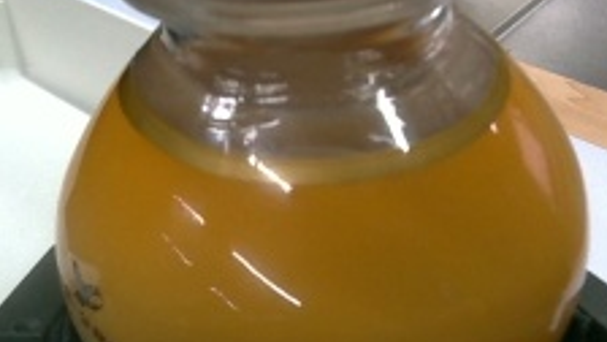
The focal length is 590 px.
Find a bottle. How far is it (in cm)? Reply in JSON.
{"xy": [323, 204], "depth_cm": 5.9}
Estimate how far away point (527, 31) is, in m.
1.761
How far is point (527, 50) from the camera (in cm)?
169.4
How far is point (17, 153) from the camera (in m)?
0.398
